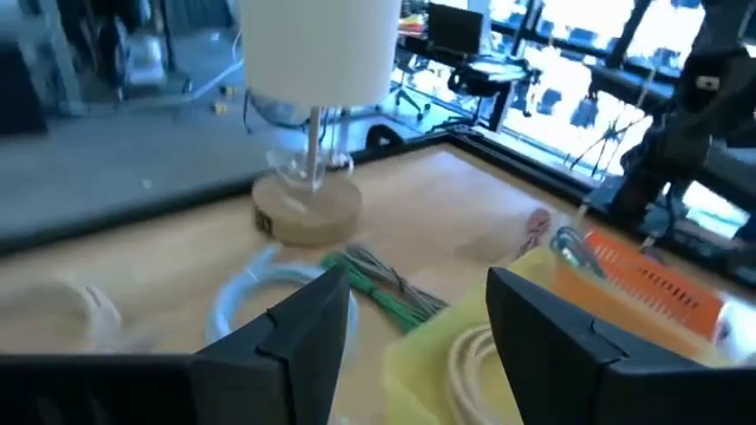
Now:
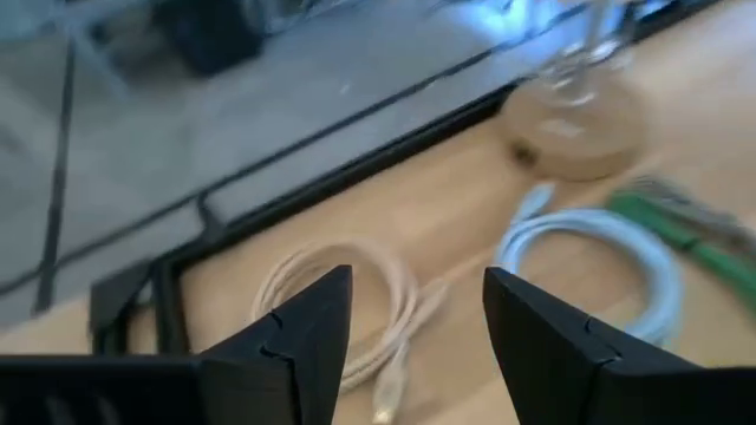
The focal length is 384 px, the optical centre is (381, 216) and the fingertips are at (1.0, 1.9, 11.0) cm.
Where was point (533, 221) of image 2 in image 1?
[258, 272]
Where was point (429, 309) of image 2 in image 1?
[131, 342]
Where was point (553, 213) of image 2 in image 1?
[275, 267]
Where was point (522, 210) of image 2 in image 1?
[249, 262]
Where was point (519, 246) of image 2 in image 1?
[239, 291]
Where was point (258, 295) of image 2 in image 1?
out of view
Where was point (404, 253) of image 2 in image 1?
[124, 296]
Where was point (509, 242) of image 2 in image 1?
[230, 286]
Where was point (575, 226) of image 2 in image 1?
[290, 275]
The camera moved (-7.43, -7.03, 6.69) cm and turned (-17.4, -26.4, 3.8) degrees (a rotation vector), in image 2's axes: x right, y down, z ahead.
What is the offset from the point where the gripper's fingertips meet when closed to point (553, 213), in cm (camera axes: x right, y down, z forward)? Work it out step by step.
In image 1: (275, 267)
Lens distortion: small
Without the rotation = (275, 267) rotated by (17.4, 26.4, -3.8) degrees = (456, 148)
Disparity in x = 456 − 553 = -97 px
Pixels from centre = 456 − 381 = 75 px
Depth = (focal length × move right − pixels from centre × move ahead) ÷ disparity = (384 × (-7.43) − 75 × 6.69) ÷ (-97) = (-2853.12 − 501.75) ÷ (-97) = -3354.87 ÷ (-97) = 34.6 cm
Right of the camera ≈ 15.6 cm
Down from the camera ≈ -0.3 cm
From the fingertips = (right, down, depth) − fingertips = (15.6, -0.3, 34.6) − (1.0, 1.9, 11.0) = (14.6, -2.2, 23.6) cm
Between the fingers? no
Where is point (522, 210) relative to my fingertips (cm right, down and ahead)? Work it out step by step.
In image 1: (249, 262)
Lens distortion: small
Without the rotation = (249, 262) rotated by (17.4, 26.4, -3.8) degrees = (431, 145)
Disparity in x = 431 − 522 = -91 px
Pixels from centre = 431 − 381 = 50 px
Depth = (focal length × move right − pixels from centre × move ahead) ÷ disparity = (384 × (-7.43) − 50 × 6.69) ÷ (-91) = (-2853.12 − 334.5) ÷ (-91) = -3187.62 ÷ (-91) = 35.0 cm
Right of the camera = (x − centre x) × depth ÷ focal length = (522 − 381) × 35.0 ÷ 384 = 12.9 cm
Down from the camera = (y − centre y) × depth ÷ focal length = (210 − 216) × 35.0 ÷ 384 = -0.5 cm
From the fingertips = (right, down, depth) − fingertips = (12.9, -0.5, 35.0) − (1.0, 1.9, 11.0) = (11.9, -2.4, 24.0) cm
Between the fingers? no
